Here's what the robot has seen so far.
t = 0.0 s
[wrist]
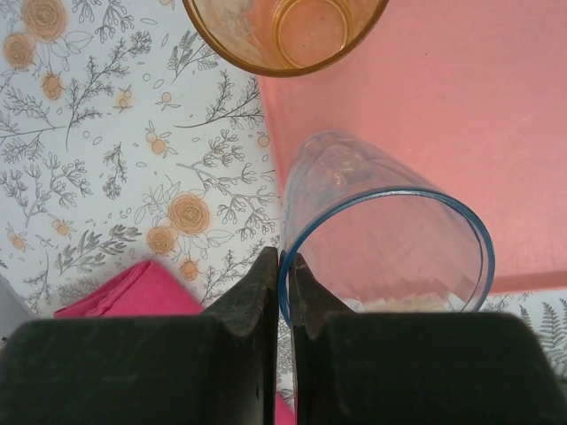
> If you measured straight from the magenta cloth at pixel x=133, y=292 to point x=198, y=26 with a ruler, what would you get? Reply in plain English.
Close to 24.8 cm.
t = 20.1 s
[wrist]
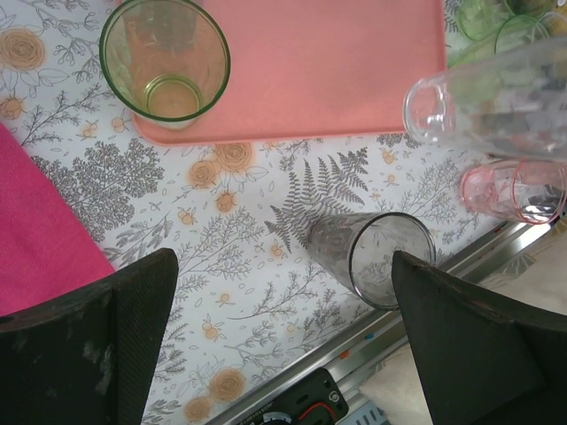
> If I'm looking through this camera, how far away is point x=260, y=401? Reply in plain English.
40.7 cm from the camera.
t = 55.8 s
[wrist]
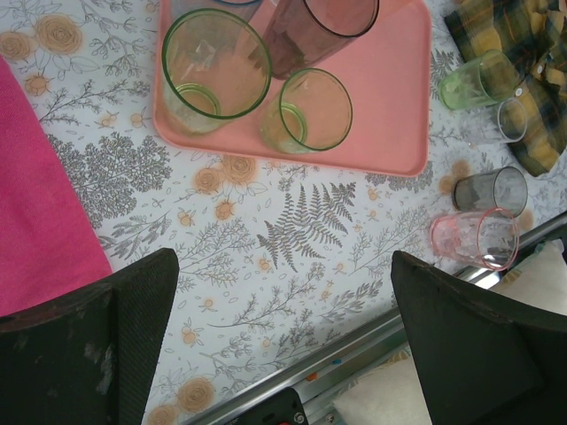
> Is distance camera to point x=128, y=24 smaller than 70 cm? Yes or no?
yes
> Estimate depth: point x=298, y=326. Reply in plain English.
43.9 cm.
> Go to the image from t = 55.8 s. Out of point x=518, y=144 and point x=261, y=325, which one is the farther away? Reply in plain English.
Looks like point x=518, y=144.
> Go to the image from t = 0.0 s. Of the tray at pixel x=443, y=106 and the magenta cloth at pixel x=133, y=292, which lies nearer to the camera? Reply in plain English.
The tray is closer to the camera.
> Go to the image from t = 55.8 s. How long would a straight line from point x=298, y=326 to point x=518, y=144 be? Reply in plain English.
roughly 48.5 cm
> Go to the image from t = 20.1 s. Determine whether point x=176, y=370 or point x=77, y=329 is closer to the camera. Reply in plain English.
point x=77, y=329
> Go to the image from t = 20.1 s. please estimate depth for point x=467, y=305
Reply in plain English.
It's 8.7 cm away.
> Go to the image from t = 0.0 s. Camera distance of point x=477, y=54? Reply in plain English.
Point x=477, y=54 sits about 24.3 cm away.
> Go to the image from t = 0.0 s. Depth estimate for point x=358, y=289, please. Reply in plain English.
Its depth is about 17.7 cm.
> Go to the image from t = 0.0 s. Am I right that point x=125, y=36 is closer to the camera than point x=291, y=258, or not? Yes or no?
no
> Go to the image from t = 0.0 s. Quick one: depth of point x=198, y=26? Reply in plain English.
13.7 cm or so.
